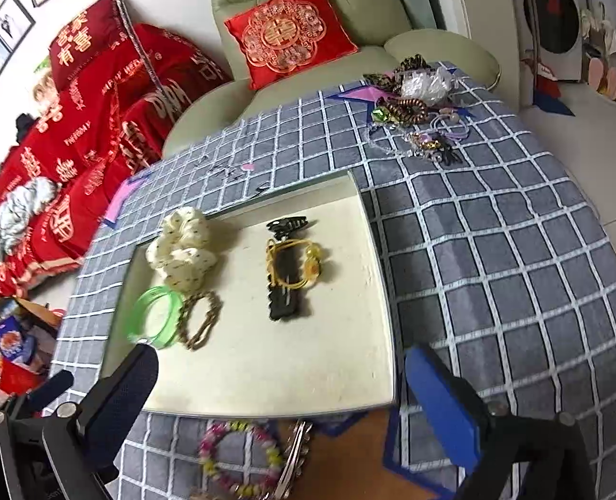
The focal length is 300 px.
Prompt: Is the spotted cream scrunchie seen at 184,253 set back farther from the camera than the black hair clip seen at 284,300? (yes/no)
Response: yes

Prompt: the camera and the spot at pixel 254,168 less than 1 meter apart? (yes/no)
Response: yes

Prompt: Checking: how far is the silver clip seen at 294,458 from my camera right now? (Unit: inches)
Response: Approximately 6.6 inches.

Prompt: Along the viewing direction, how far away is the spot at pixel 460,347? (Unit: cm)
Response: Roughly 17.9 centimeters from the viewpoint.

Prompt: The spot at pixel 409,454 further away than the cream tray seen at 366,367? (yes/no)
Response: no

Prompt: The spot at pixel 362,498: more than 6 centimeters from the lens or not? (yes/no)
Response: yes

